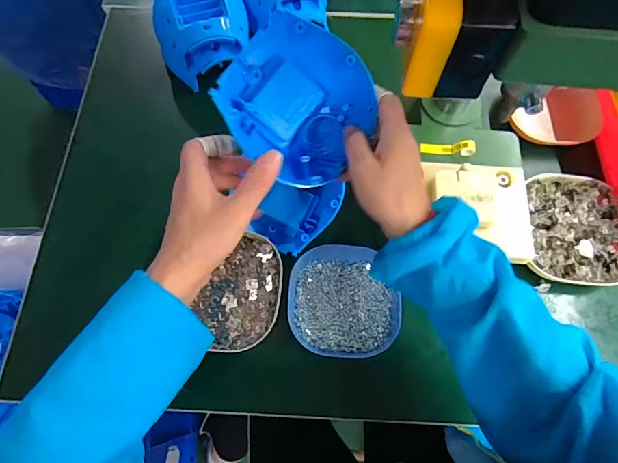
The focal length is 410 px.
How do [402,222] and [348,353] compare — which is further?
[348,353]

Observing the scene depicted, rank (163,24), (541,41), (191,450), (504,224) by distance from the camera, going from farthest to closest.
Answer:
(191,450) → (163,24) → (504,224) → (541,41)

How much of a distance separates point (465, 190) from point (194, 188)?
283mm

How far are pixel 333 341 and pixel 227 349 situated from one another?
12.0cm

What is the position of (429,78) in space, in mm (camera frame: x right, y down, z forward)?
(76, -97, 259)

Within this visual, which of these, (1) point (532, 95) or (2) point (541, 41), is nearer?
(2) point (541, 41)

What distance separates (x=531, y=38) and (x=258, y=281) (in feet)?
1.161

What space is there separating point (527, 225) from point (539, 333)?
0.586ft

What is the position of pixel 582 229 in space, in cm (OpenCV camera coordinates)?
(33.8, -0.3, 50.9)

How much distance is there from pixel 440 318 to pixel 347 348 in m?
0.146

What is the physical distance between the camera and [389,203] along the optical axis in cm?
33.4

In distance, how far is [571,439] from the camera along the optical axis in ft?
0.983

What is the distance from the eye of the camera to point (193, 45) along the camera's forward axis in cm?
52.6

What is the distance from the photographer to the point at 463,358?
0.349 metres

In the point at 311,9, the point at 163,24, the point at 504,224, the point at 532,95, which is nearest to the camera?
the point at 532,95

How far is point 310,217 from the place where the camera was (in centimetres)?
51.1

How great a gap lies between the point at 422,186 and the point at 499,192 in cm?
17.5

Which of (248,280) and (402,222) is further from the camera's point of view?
(248,280)

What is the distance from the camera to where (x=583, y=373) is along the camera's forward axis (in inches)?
11.98

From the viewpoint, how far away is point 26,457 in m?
0.262

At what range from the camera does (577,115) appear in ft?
1.885

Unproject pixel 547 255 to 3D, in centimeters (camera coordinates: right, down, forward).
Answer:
(29.1, 2.9, 50.4)

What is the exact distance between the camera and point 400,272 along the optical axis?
0.338 meters
